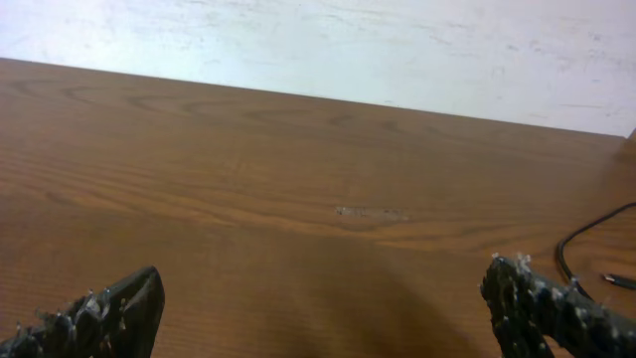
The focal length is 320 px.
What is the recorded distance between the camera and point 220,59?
57.9cm

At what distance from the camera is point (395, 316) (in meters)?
0.265

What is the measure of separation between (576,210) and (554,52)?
284 millimetres

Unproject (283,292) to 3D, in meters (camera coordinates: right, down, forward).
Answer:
(-0.026, 0.097, 0.272)

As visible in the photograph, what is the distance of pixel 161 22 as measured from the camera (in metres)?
0.551

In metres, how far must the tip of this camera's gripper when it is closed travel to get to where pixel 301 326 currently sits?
0.176

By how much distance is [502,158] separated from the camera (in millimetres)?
492

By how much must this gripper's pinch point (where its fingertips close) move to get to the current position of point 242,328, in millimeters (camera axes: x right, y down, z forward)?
(-55, 80, 150)

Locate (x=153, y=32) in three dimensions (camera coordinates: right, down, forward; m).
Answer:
(-0.284, -0.255, 0.562)

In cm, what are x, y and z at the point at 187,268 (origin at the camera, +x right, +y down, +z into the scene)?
(-11.2, 8.0, 28.2)

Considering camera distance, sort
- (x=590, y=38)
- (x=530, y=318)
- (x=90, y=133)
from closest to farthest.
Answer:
(x=530, y=318) < (x=90, y=133) < (x=590, y=38)

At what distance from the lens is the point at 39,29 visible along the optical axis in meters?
0.576

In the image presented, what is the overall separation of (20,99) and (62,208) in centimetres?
29.3

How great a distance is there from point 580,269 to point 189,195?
0.418 meters

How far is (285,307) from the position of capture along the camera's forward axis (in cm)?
26.2

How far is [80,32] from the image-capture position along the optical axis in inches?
22.52

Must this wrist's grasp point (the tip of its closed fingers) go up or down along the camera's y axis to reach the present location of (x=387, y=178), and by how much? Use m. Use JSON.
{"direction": "up", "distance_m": 0.034}

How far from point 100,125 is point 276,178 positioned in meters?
0.271

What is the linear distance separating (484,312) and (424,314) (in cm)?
20.2

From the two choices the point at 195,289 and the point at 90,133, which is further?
the point at 90,133

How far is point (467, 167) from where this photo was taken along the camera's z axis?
461mm

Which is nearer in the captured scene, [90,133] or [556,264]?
[556,264]

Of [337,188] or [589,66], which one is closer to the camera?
[337,188]

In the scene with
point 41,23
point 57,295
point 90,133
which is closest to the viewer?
point 57,295

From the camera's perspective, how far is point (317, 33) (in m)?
0.540

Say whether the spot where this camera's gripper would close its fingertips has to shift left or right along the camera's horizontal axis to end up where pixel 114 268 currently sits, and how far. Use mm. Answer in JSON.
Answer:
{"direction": "left", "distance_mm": 171}

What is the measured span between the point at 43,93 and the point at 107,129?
6.79 inches
